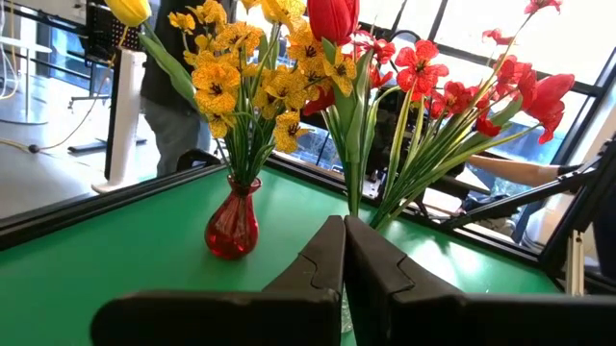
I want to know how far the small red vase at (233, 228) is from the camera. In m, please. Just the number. 0.379
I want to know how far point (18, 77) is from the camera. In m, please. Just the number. 3.278
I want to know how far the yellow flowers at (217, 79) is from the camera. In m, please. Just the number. 0.253
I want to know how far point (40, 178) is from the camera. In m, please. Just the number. 1.996
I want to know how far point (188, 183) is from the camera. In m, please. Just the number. 0.570
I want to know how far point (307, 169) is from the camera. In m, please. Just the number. 0.804
